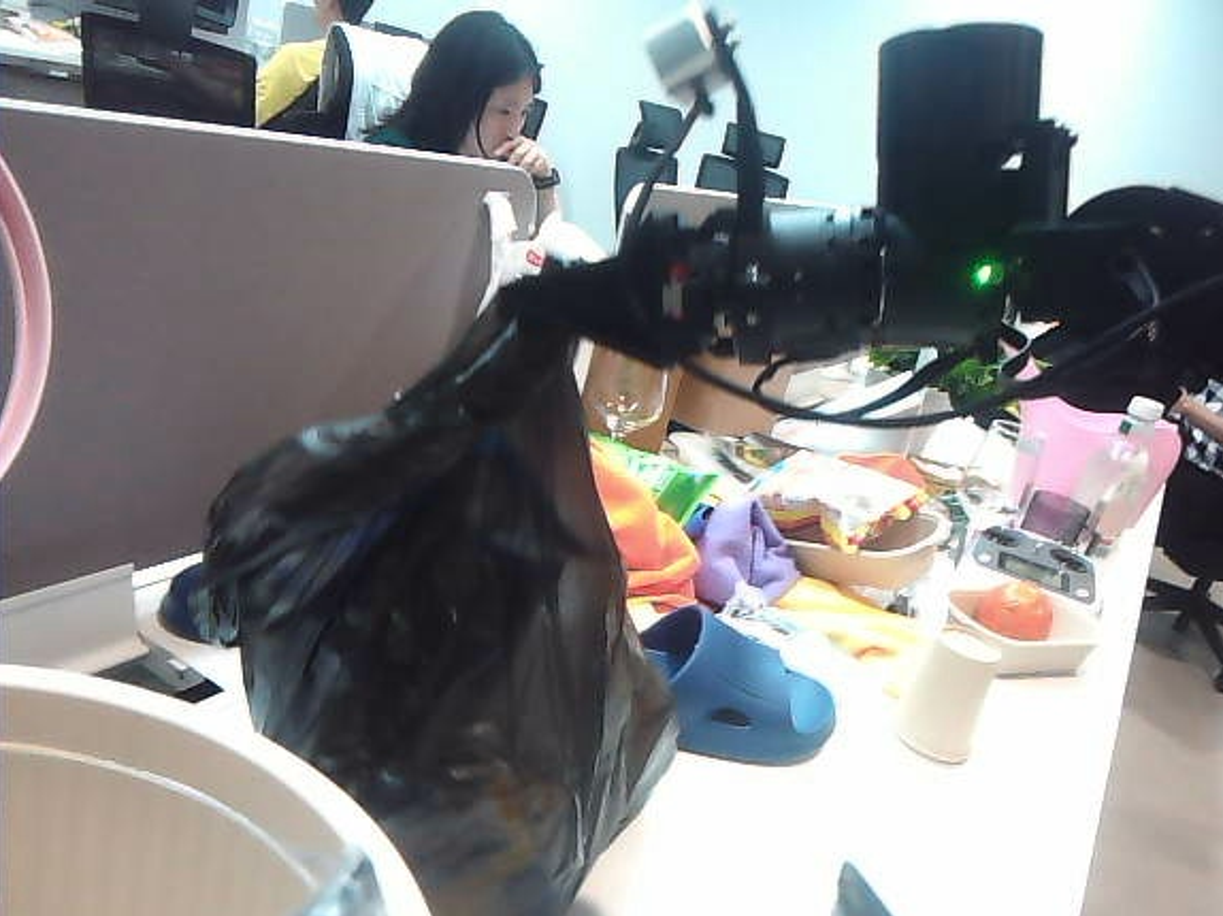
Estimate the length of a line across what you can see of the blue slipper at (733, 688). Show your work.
True size: about 10.4 cm
Endpoints: (694, 753), (762, 642)
Size in the image = sqrt((762 - 694)^2 + (753 - 642)^2) = 130 px
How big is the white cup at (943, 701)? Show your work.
True size: about 11.2 cm
Endpoints: (923, 758), (967, 633)
Size in the image = sqrt((967 - 923)^2 + (758 - 633)^2) = 133 px
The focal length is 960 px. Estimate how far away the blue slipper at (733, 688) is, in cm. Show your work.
Depth = focal length * true size / size in the image = 960 * 10.4 / 130 = 76.8 cm
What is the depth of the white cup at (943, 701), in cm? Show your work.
Depth = focal length * true size / size in the image = 960 * 11.2 / 133 = 80.8 cm
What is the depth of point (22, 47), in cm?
316.0
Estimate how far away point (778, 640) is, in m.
0.88
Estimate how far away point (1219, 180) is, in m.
4.16
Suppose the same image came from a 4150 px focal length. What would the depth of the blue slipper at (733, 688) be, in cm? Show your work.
Depth = focal length * true size / size in the image = 4150 * 10.4 / 130 = 332.0 cm
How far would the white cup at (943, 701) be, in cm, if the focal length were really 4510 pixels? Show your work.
Depth = focal length * true size / size in the image = 4510 * 11.2 / 133 = 379.8 cm
